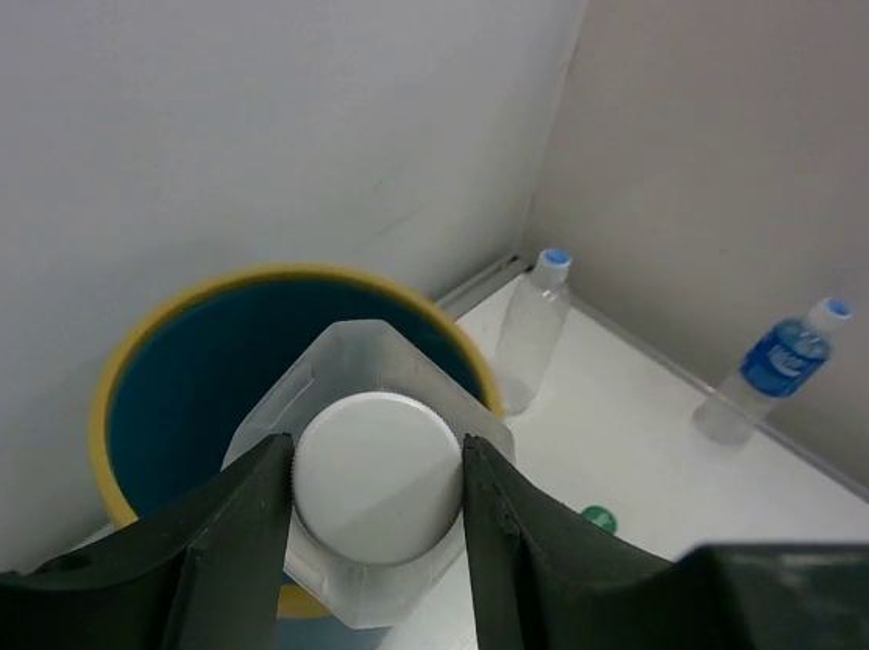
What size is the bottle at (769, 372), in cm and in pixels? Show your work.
Real size ≈ 21.2 cm
Edges: (707, 435), (842, 300)
Apparent size = √((842 − 707)² + (435 − 300)²) = 191 px
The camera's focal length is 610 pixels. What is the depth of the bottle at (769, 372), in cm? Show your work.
Depth = focal length × real size / apparent size = 610 × 21.2 / 191 = 67.7 cm
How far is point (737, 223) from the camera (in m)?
0.73
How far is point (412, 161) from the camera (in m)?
0.65
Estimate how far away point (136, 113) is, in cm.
39.7
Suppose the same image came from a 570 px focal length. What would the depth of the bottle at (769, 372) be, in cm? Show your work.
Depth = focal length × real size / apparent size = 570 × 21.2 / 191 = 63.3 cm
